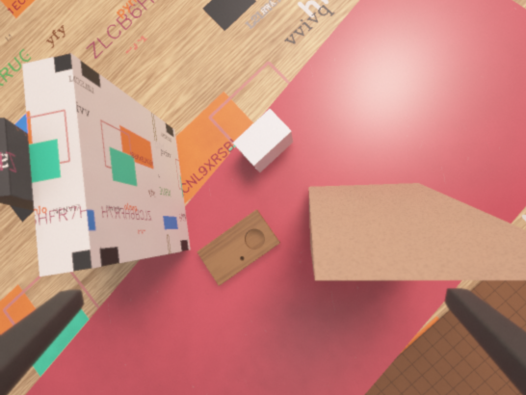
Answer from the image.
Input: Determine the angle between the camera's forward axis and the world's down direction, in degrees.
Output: 9
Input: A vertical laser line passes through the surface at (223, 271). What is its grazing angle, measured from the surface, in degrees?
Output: 90
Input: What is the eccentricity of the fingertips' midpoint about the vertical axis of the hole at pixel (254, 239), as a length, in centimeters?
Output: 4
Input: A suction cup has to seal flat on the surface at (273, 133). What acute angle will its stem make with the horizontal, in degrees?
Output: 90
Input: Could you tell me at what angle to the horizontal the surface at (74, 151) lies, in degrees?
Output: 0
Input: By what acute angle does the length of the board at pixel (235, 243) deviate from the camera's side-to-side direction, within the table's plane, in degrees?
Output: 35
